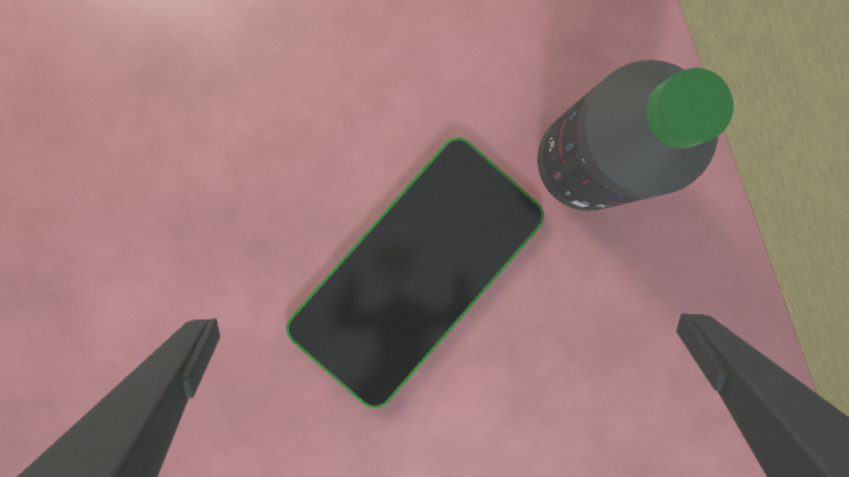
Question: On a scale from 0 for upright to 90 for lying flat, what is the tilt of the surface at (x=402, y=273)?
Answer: about 90 degrees

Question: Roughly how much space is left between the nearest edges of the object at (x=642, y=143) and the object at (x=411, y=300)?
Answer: about 11 mm

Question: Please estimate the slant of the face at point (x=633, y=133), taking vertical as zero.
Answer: about 36 degrees

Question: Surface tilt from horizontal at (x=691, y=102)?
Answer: about 0 degrees

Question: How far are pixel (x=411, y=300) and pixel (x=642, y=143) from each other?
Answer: about 158 mm

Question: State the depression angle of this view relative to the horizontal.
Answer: about 87 degrees

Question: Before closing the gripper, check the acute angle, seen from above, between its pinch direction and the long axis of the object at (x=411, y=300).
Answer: about 48 degrees

